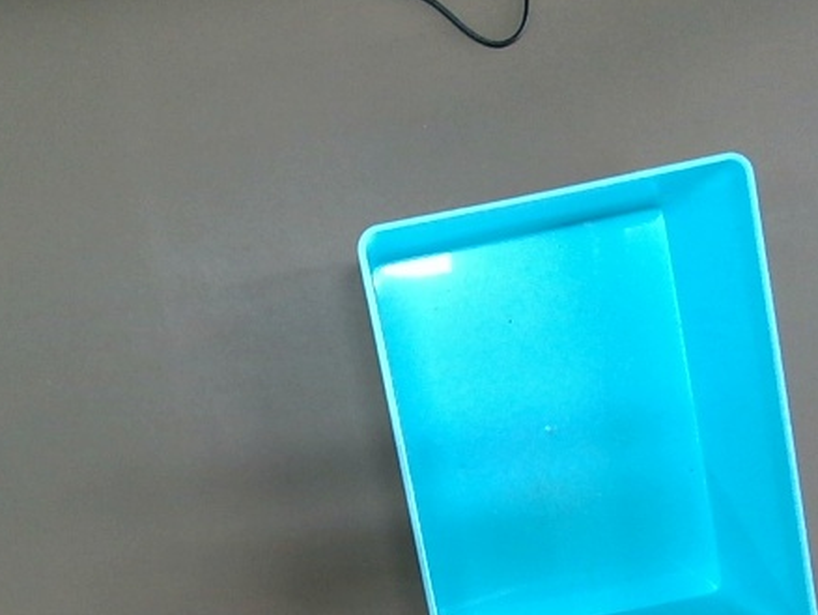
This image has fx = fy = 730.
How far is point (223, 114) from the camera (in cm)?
53.0
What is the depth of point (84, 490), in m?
0.552
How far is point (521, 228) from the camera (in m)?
0.509
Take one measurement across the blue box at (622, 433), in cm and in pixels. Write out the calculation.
Physical size ~ 25.3 cm
Endpoints: (404, 477), (785, 402)
Apparent size = sqrt((785 - 404)**2 + (477 - 402)**2) = 388 px
